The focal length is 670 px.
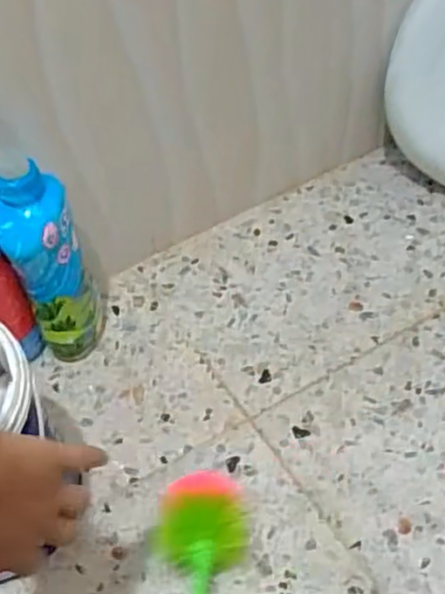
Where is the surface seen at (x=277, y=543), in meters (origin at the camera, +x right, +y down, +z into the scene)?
(0.052, 0.232, 0.598)

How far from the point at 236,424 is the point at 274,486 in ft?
0.27

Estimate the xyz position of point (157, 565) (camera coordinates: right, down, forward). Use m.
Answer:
(-0.061, 0.248, 0.588)

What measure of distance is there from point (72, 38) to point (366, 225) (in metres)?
0.38

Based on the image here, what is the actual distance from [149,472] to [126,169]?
1.217 ft

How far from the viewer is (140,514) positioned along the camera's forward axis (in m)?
0.63

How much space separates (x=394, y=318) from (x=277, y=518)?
27.8 cm

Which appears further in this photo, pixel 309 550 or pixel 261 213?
pixel 261 213

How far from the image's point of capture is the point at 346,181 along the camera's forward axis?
906 millimetres

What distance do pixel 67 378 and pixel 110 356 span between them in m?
0.05

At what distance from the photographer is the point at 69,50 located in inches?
29.74

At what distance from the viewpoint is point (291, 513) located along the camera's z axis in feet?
2.03

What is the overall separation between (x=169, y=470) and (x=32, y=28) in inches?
17.68

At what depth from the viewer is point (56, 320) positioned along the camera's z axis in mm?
704

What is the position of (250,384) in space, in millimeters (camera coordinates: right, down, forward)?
(31, 97, 721)

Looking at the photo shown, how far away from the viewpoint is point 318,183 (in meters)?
0.91

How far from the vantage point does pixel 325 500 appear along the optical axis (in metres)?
0.63

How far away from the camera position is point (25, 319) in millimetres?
713

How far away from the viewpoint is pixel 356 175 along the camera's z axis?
0.91 metres
